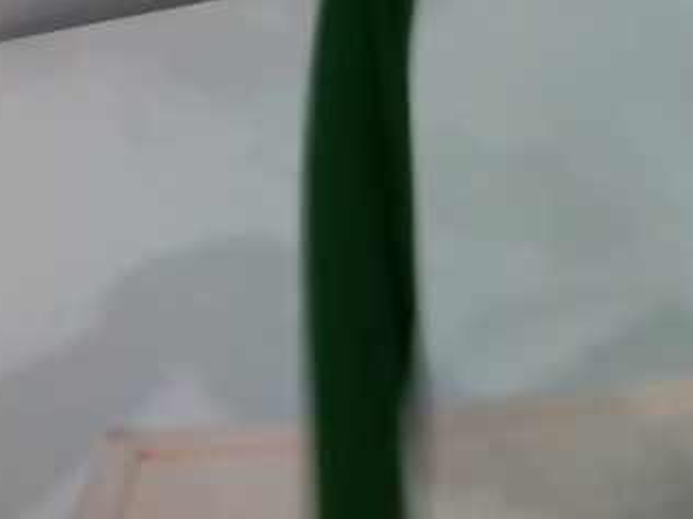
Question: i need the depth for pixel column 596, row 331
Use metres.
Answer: 0.473 m

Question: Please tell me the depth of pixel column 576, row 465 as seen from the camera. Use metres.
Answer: 0.412 m

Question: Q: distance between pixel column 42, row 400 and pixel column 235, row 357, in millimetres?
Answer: 70 mm

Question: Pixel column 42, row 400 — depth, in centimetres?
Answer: 48.7 cm

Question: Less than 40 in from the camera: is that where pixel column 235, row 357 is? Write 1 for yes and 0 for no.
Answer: 1

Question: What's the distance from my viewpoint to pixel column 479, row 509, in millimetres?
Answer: 403 mm

